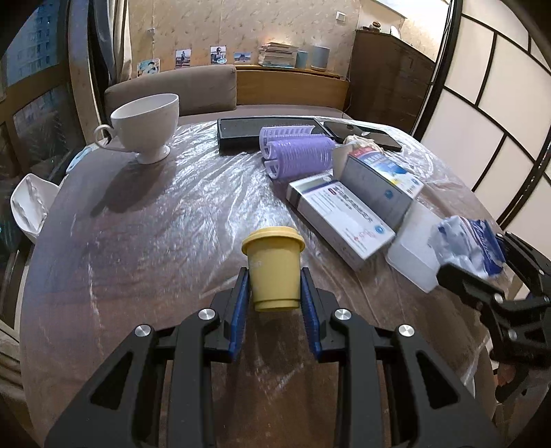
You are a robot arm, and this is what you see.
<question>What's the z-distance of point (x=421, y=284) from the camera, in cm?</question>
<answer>The depth is 13.9 cm.</answer>
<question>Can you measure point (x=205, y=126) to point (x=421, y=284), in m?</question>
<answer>Estimated: 0.336 m.</answer>
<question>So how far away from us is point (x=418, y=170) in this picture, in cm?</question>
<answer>I'd say 27.9 cm.</answer>
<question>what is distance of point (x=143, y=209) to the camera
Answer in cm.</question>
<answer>Its depth is about 16.6 cm.</answer>
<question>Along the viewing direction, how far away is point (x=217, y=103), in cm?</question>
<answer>The camera is 123.2 cm from point (x=217, y=103).</answer>
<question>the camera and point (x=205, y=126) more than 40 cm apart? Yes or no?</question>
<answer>no</answer>
